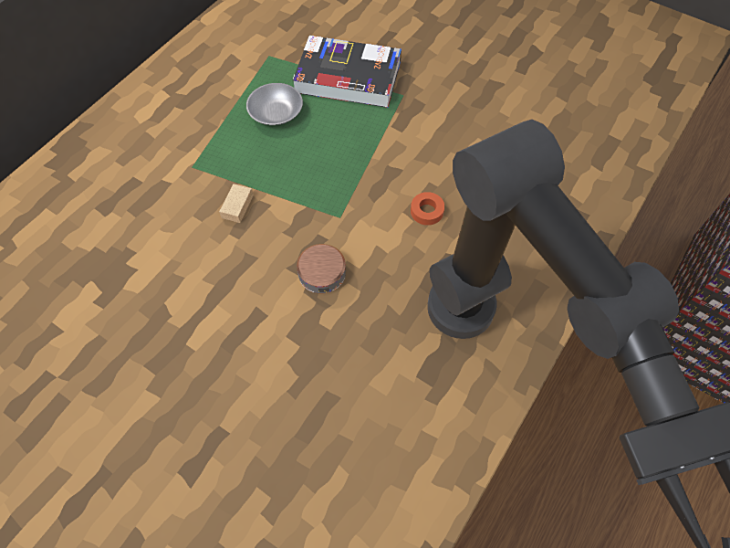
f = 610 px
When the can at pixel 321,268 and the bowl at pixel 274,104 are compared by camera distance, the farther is the bowl.
